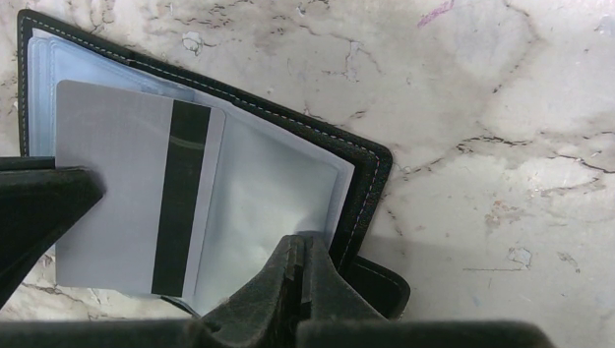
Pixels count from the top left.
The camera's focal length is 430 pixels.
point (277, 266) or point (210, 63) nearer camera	point (277, 266)
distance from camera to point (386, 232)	0.143 m
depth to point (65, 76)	0.172 m
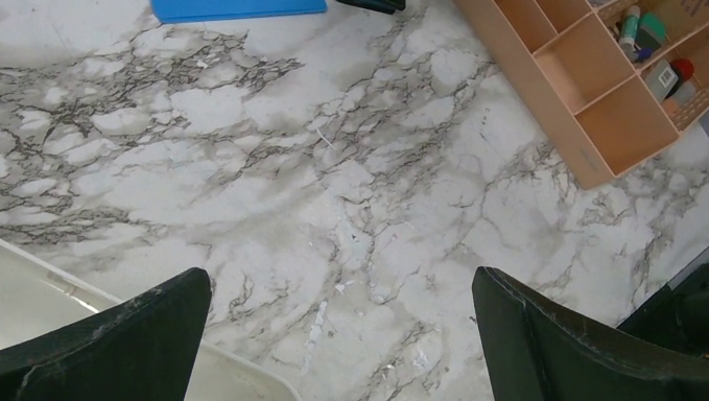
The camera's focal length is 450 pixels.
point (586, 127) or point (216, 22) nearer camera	point (216, 22)
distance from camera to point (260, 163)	0.383 m
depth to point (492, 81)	0.516 m
